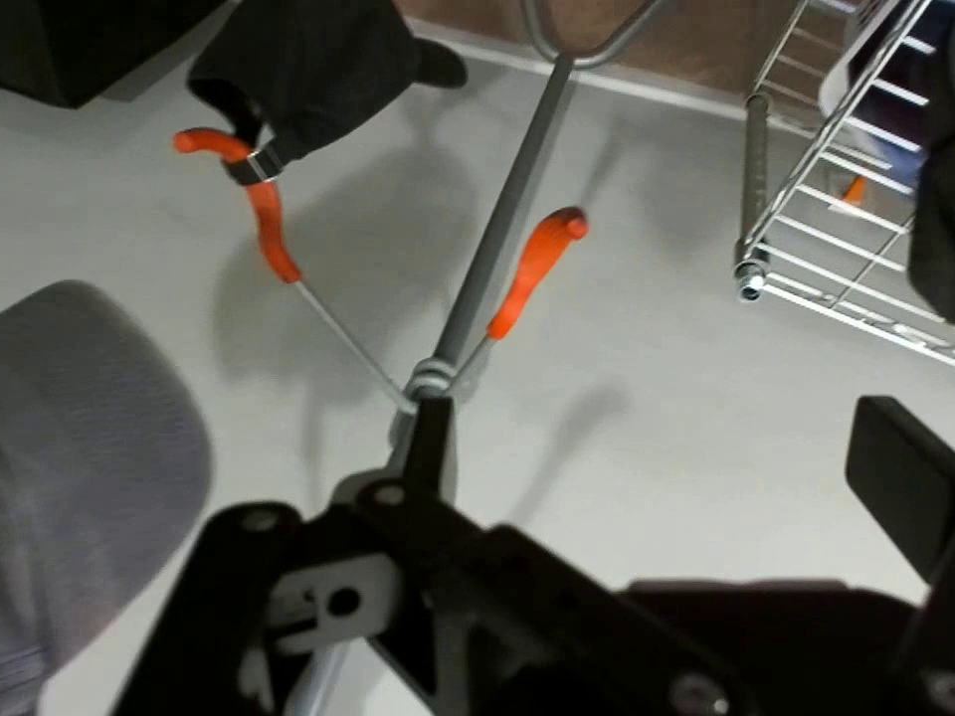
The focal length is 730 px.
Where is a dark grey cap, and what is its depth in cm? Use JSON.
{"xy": [51, 414], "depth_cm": 28.9}
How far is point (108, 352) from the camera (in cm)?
30.2
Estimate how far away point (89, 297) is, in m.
0.318
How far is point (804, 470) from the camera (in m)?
0.903
